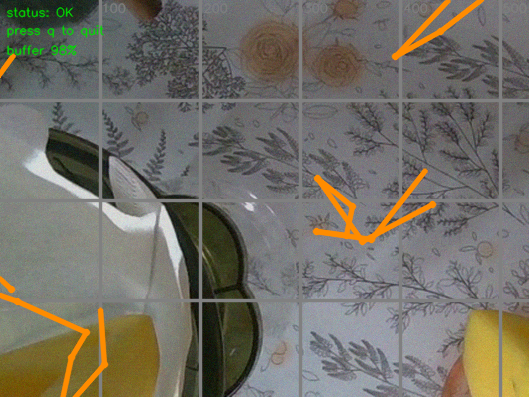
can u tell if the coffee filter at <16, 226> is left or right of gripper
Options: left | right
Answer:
left
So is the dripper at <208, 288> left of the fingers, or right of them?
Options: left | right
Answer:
left
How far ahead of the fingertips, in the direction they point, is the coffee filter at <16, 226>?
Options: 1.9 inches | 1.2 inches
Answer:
1.2 inches
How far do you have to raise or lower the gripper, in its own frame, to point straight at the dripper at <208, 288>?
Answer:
0.3 inches up
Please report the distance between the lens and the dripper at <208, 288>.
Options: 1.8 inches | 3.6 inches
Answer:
3.6 inches
